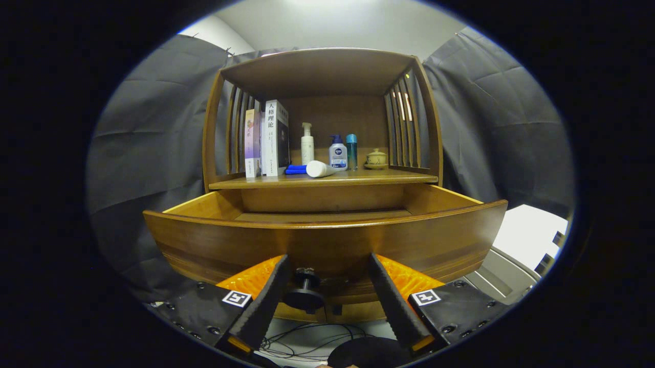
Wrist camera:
(1) what depth is the small lidded pot @ (376,160) at
Use cm. Format: JSON
Solution: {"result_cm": 56}
(2) what depth is the small white-and-blue bottle @ (337,153) at
Use cm. Format: JSON
Solution: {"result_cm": 55}
(3) what depth is the countertop @ (358,177) at
Use cm. Format: JSON
Solution: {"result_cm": 36}
